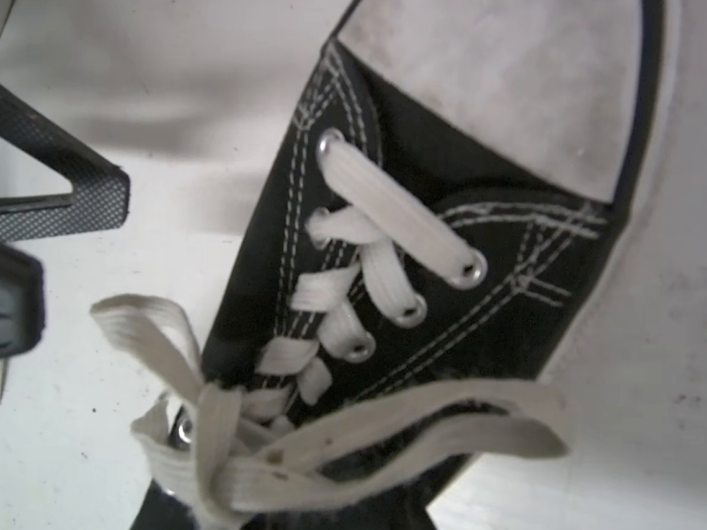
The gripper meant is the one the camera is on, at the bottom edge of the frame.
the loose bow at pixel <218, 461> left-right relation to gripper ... left
